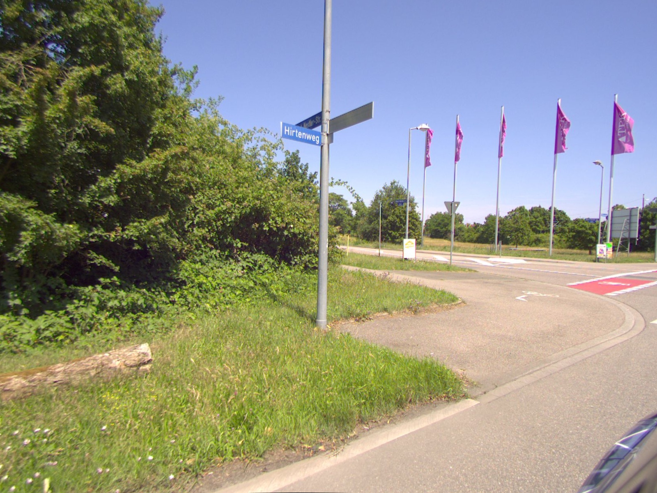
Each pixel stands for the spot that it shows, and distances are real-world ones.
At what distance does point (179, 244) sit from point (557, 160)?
32924 millimetres

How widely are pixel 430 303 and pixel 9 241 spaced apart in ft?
23.6

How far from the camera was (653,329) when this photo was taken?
740 cm

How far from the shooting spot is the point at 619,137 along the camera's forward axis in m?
32.2

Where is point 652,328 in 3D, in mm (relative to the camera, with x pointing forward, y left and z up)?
(7546, -5636, -1371)

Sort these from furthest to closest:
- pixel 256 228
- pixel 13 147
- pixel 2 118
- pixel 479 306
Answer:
pixel 256 228
pixel 479 306
pixel 2 118
pixel 13 147

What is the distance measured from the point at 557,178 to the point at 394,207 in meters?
46.1

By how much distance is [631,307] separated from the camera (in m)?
9.97

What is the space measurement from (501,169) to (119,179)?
34.0 m

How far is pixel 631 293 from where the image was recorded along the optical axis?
1248 cm

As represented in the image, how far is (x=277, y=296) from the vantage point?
8.33 meters

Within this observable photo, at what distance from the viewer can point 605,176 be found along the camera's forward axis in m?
29.6

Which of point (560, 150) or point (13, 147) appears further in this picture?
point (560, 150)

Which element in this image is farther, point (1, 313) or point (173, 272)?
point (173, 272)

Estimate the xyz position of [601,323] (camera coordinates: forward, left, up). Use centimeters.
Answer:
(768, -488, -133)

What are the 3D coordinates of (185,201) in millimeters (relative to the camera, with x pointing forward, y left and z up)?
(10793, 3875, 1160)

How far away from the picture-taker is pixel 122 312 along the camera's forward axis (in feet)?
21.8

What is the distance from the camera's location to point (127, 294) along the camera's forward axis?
7.01 metres

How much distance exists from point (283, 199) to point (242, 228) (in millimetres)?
1933

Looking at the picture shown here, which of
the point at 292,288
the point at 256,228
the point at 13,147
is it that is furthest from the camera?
the point at 256,228

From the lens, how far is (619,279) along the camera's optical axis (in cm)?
1625

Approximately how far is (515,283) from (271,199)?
8505mm

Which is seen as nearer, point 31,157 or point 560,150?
point 31,157
